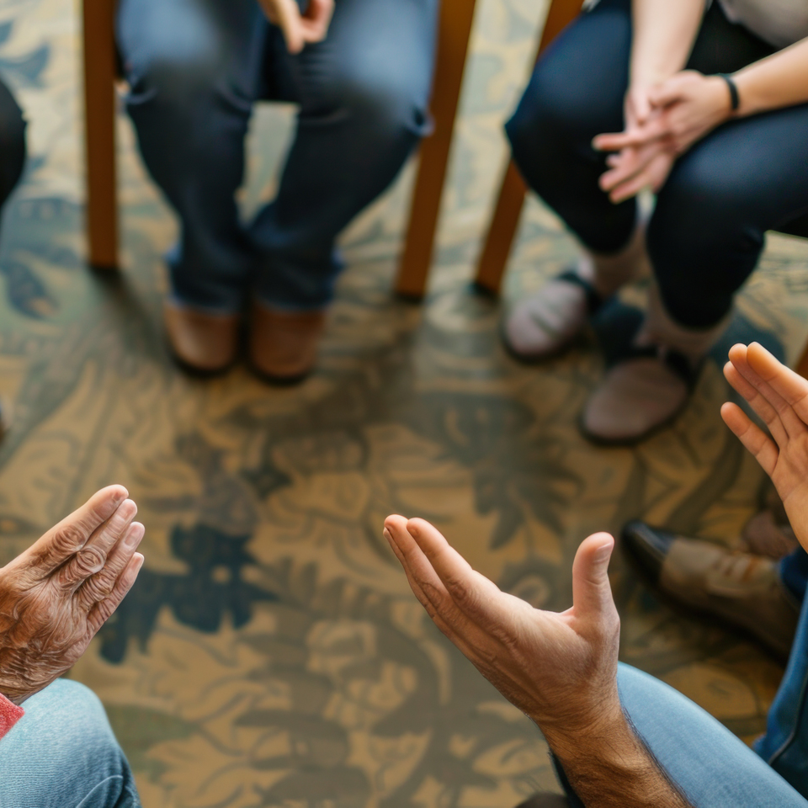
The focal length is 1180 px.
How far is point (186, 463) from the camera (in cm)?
142.3
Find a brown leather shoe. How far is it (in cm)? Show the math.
Pixel: (718, 582)
Endpoints: (624, 530), (797, 626)
Apparent size = √((797 − 624)² + (626 − 530)²) = 198 px
Physical size ≈ 21.0 cm
Depth = focal length × physical size / apparent size = 1180 × 21.0 / 198 = 125.2 cm
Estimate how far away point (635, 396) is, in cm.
144.3
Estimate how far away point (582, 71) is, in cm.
130.7
